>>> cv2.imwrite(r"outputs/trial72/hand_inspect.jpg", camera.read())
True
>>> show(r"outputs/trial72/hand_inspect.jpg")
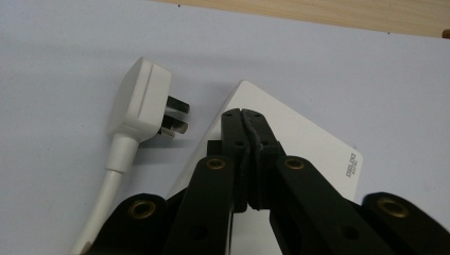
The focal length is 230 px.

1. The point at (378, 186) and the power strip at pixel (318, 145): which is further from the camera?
It's the point at (378, 186).
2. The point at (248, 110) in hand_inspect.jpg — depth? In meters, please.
Looks like 0.104 m.
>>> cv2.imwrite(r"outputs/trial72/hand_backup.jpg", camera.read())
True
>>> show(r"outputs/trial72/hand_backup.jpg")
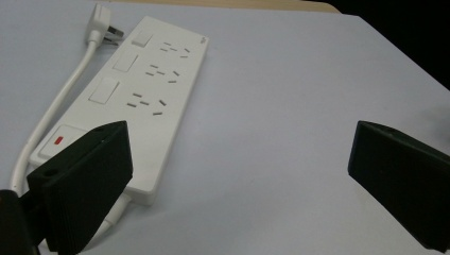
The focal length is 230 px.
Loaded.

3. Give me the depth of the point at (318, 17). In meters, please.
Roughly 0.508 m.
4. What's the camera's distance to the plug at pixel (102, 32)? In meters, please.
Close to 0.248 m.
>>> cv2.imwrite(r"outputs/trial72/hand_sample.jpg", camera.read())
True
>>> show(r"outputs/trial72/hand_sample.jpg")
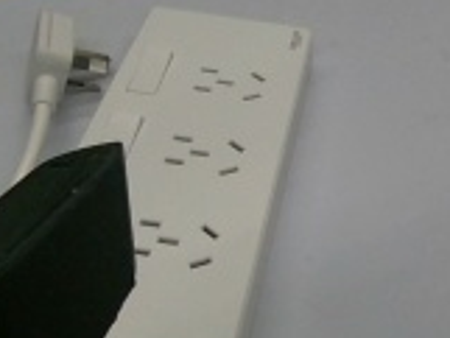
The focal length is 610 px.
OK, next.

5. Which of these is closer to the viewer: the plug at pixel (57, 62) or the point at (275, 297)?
Looks like the point at (275, 297).
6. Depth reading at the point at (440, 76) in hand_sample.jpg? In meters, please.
Somewhere near 0.315 m.
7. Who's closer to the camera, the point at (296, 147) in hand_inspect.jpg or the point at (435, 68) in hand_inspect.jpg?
The point at (296, 147) in hand_inspect.jpg sits closer.
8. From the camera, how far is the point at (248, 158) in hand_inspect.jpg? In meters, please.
It's roughly 0.082 m from the lens.
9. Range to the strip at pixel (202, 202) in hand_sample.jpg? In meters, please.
Its depth is about 0.246 m.
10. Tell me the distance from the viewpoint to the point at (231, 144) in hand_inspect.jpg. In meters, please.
Roughly 0.081 m.
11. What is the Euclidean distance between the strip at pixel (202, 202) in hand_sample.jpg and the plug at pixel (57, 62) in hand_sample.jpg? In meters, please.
0.104 m or so.
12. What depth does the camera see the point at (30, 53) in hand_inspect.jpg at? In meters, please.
It's 0.128 m away.
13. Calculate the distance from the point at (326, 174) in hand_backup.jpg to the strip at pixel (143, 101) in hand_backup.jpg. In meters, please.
It's about 0.202 m.
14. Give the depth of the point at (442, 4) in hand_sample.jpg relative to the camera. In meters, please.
The depth is 0.354 m.
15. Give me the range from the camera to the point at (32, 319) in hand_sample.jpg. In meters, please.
Its depth is about 0.077 m.
